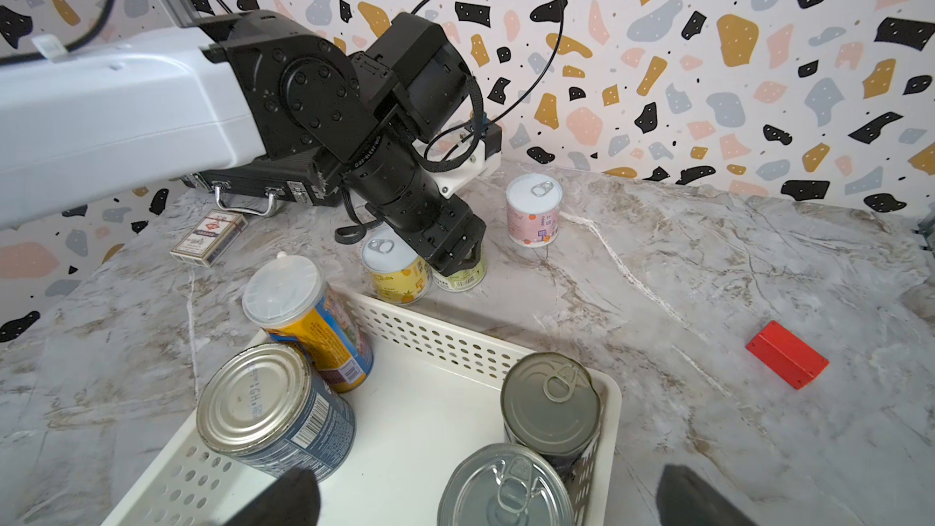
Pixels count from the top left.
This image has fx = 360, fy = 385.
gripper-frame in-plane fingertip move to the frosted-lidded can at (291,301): left 164 millimeters, down 60 millimeters
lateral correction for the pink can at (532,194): right
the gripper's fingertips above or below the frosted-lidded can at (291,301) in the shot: below
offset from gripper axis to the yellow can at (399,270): left 109 millimeters, down 92 millimeters
